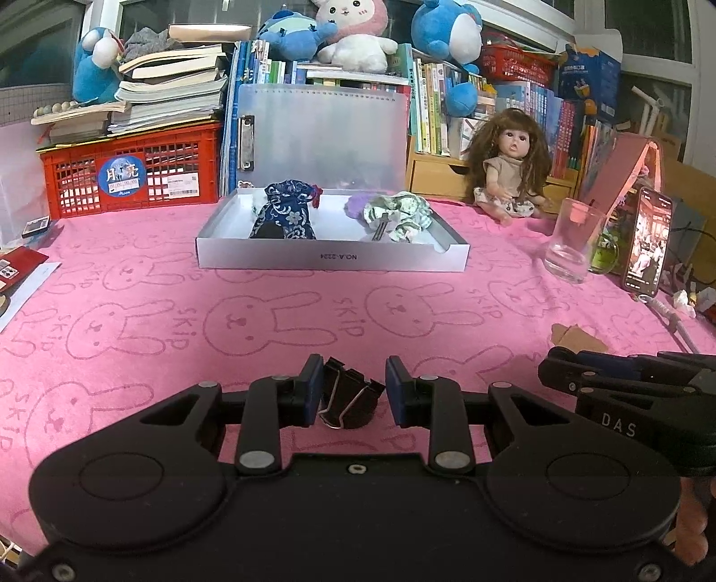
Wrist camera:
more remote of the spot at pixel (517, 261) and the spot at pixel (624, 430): The spot at pixel (517, 261).
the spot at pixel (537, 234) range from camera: 0.538 m.
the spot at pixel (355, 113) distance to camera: 0.563 m.
